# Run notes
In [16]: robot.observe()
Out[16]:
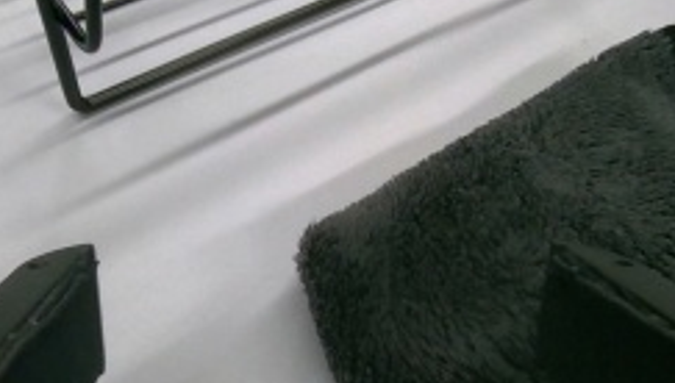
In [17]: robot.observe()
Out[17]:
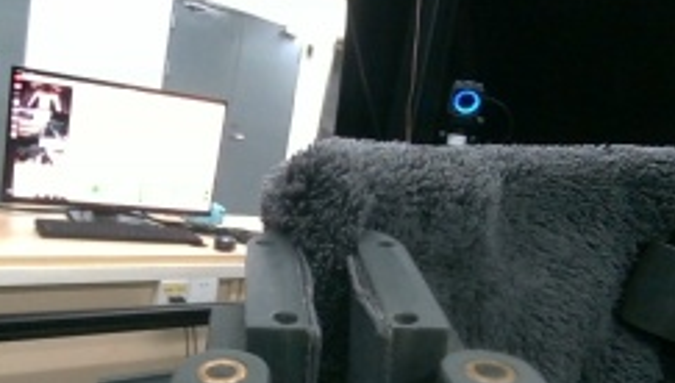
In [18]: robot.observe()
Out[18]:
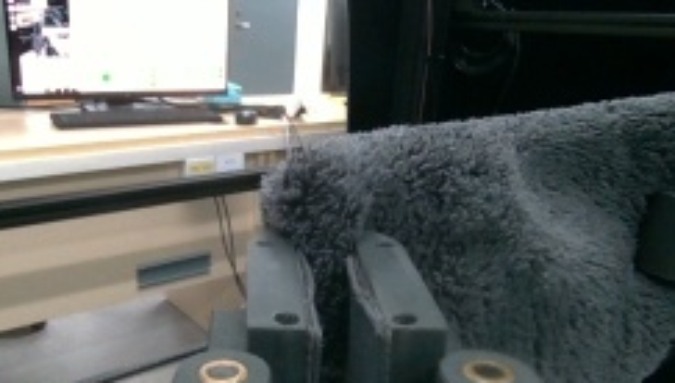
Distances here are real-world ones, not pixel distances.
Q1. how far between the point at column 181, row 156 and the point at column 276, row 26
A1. about 407.0 centimeters

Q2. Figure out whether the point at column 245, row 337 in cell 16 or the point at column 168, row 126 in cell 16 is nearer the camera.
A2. the point at column 245, row 337 in cell 16

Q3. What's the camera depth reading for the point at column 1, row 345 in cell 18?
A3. about 172.7 centimeters

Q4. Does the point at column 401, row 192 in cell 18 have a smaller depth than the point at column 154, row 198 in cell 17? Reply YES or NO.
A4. YES

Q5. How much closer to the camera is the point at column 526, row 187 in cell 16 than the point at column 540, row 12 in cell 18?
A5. 118.9 centimeters

